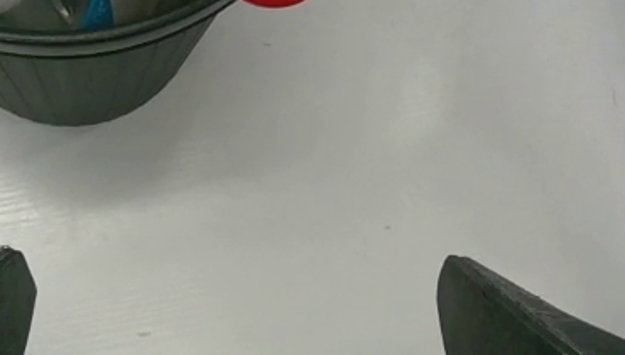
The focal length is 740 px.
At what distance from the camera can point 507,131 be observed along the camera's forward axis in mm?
627

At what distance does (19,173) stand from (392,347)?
31.0 cm

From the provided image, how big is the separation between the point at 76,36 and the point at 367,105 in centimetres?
36.5

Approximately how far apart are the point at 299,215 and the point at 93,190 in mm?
157

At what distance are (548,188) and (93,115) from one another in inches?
14.82

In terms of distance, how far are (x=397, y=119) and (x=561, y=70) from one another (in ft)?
0.526

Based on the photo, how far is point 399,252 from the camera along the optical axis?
586mm

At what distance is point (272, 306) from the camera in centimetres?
55.1

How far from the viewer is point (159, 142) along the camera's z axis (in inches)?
21.40

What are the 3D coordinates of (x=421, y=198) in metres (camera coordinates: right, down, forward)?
(0.086, 0.017, 0.597)

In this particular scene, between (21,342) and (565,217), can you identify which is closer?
(21,342)

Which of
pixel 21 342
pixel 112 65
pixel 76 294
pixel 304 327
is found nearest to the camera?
pixel 21 342

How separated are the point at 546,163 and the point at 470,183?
7.3 centimetres

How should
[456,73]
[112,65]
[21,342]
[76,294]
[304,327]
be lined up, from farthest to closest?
[456,73]
[304,327]
[76,294]
[112,65]
[21,342]

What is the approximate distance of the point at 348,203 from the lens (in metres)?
0.579

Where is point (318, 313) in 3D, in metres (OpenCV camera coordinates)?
(0.003, 0.104, 0.561)

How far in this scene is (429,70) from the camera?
2.015ft

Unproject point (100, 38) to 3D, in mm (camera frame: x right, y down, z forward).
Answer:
(-75, -49, 255)

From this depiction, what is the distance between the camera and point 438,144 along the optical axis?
1.994ft

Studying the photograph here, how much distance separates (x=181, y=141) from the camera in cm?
54.9

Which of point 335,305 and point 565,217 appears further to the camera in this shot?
point 565,217

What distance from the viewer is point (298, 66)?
0.582 m

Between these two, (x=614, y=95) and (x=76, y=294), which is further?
(x=614, y=95)
